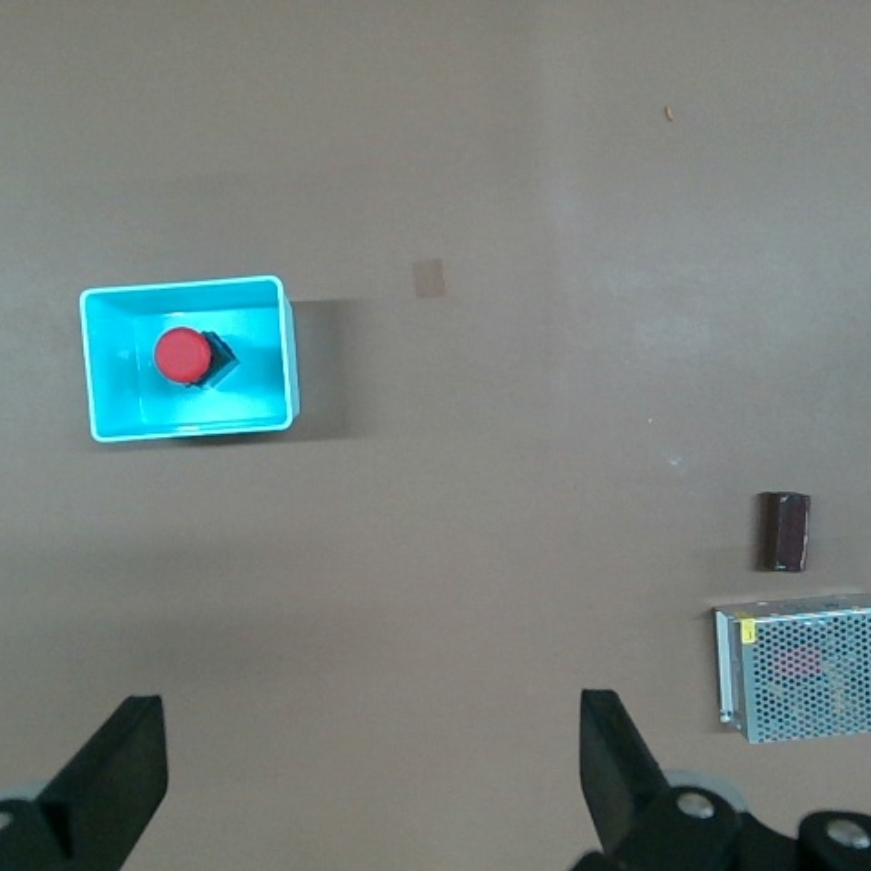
Measure the width of the red button from the image. Report lengths in cm. Roughly is fine. Tell me briefly.
Answer: The red button: about 4 centimetres.
How far into the scene is the red button, counting from the camera? Report lengths in cm. Roughly is fine. Answer in a sentence.
Answer: The camera is 48 centimetres from the red button.
